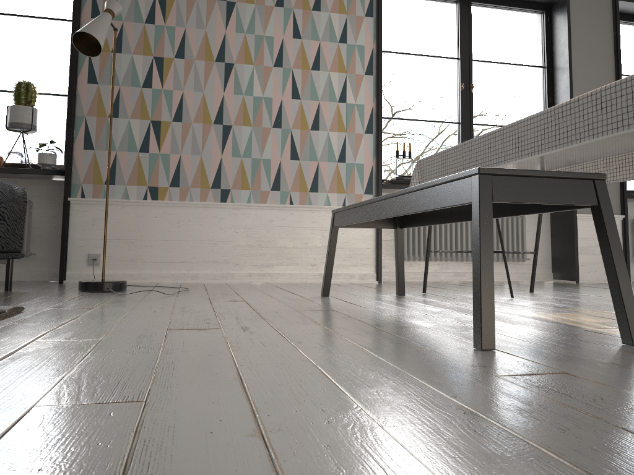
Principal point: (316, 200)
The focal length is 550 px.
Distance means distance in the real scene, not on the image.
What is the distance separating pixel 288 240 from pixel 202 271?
0.69m

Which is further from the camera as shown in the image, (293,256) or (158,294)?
(293,256)

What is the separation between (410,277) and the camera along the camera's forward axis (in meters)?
4.68

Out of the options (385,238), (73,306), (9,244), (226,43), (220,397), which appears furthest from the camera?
(385,238)

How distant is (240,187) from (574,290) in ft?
8.04

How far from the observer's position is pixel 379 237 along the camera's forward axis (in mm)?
4325

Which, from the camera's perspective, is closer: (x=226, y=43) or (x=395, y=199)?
(x=395, y=199)

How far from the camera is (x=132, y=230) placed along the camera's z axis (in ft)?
12.9

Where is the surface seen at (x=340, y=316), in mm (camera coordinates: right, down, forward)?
(87, 424, 1995)

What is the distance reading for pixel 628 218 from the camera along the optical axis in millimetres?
4859

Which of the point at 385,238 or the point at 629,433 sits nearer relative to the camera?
the point at 629,433

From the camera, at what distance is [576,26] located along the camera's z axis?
4967 millimetres

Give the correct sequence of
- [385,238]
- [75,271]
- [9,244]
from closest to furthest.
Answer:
1. [9,244]
2. [75,271]
3. [385,238]

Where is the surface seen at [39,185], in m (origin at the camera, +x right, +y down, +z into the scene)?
(-2.07, -0.11, 4.10)

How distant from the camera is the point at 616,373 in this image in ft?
3.54

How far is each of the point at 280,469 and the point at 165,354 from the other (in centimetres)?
71

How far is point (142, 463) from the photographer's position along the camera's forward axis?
1.95ft

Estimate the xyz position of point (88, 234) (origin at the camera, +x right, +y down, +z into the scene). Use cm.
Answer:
(-162, 24, 388)

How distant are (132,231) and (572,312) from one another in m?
2.93

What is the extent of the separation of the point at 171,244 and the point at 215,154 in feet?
2.45

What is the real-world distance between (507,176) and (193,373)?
3.04 feet

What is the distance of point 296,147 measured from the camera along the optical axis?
4278 millimetres

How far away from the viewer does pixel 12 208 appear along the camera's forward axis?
272 cm
